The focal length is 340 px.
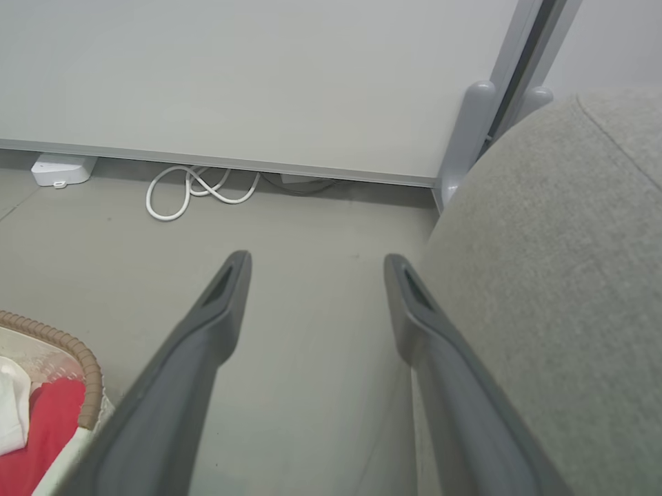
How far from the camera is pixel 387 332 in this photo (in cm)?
45.1

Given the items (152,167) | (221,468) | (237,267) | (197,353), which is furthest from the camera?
(152,167)

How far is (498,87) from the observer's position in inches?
18.27

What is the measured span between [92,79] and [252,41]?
259mm

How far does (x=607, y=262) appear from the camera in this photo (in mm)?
121

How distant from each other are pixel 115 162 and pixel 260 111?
377 mm

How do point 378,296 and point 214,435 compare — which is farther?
point 378,296

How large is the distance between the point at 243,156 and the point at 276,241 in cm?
15.5

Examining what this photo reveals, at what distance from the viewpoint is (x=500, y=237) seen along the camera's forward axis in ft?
0.591

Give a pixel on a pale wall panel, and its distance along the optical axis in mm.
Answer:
(192,76), 472 mm

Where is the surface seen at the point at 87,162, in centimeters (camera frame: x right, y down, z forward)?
(-47.0, -16.5, 62.0)

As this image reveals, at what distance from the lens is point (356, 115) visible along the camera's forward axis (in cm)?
50.1

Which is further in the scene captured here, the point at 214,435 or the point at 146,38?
the point at 146,38

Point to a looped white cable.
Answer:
(198, 192)

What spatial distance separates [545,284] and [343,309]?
0.345 m

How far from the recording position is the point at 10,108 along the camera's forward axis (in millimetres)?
518

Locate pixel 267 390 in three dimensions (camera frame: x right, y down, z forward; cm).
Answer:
(-7.3, 16.5, 38.5)

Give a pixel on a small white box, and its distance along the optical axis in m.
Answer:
(60, 168), 0.593 m

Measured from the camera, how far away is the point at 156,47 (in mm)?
446

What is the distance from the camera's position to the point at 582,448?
0.105m
